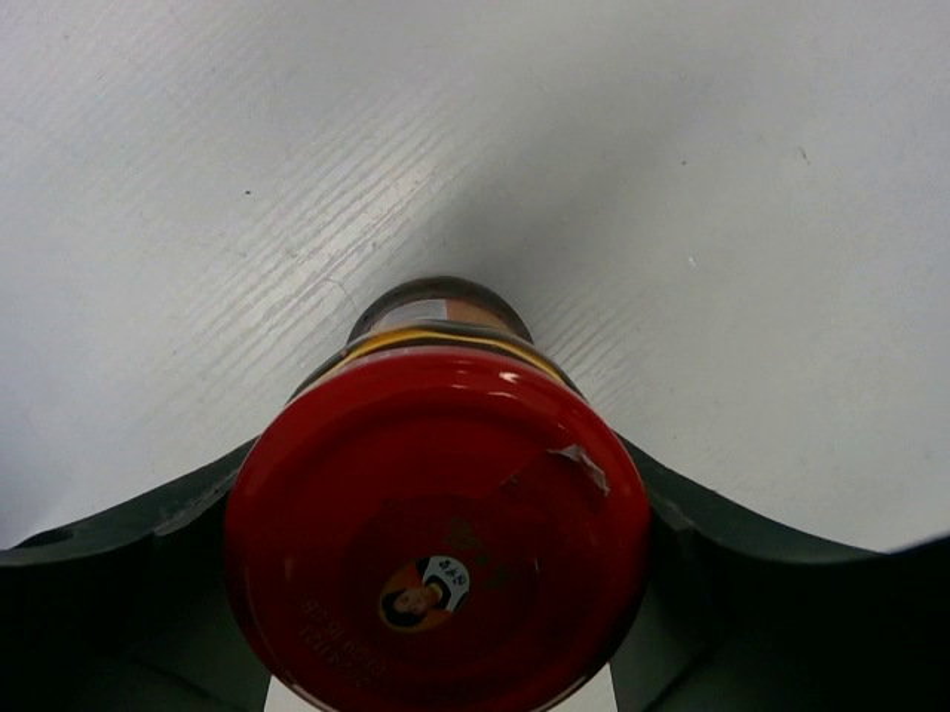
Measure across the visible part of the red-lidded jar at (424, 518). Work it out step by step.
True size ≈ 6.3 cm
Edge pixels: (291, 402), (597, 668)
Size in the image = sqrt((597 - 291)^2 + (668 - 402)^2) = 405 px
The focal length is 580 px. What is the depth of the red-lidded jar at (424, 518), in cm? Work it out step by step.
Distance from the camera = focal length * true size / size in the image = 580 * 6.3 / 405 = 9.0 cm
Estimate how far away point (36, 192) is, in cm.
19.3
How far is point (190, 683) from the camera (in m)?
0.084
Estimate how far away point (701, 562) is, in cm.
7.2
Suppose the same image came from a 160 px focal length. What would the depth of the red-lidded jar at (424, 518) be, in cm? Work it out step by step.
Distance from the camera = focal length * true size / size in the image = 160 * 6.3 / 405 = 2.5 cm
